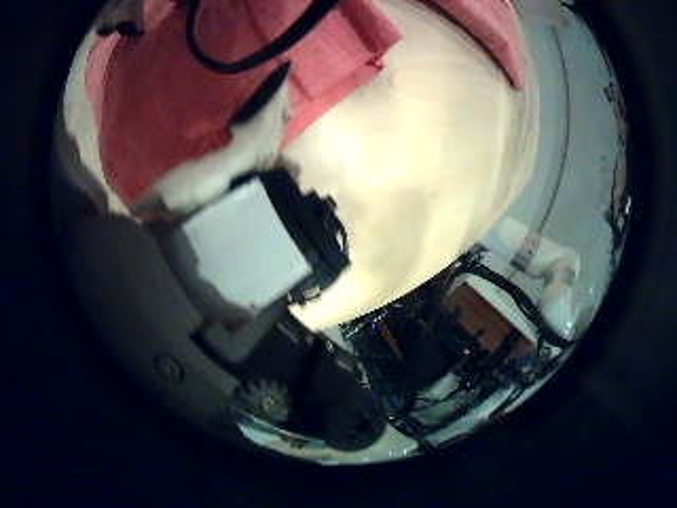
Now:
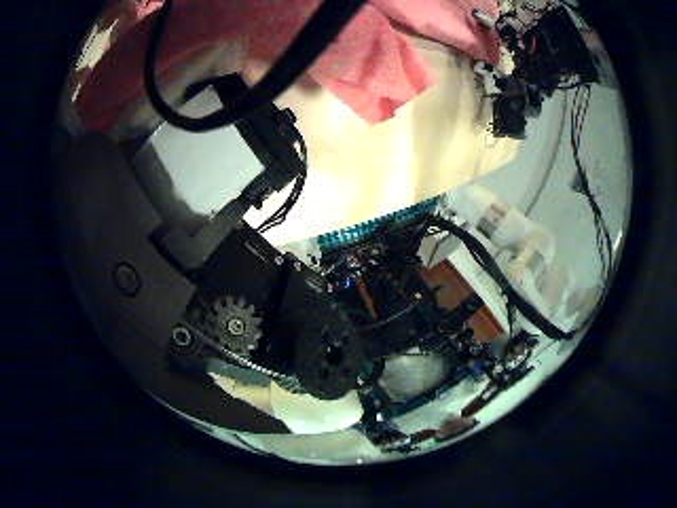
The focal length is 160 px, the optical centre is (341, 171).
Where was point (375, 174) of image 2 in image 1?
[427, 250]
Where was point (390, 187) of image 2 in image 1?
[439, 255]
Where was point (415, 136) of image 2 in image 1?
[469, 195]
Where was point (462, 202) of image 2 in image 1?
[495, 239]
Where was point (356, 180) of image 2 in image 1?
[407, 263]
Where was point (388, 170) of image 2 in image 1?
[440, 241]
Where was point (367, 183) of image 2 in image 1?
[417, 261]
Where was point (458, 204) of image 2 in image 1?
[491, 242]
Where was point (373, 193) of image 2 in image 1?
[421, 268]
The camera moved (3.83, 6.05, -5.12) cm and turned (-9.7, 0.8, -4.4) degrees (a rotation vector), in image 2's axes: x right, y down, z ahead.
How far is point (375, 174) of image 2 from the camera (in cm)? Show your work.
Match in image 1: (427, 250)
Lens distortion: too large to triangulate
Depth ≈ 21.2 cm
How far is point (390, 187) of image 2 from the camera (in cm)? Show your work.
Match in image 1: (439, 255)
Lens distortion: too large to triangulate
Depth ≈ 23.3 cm
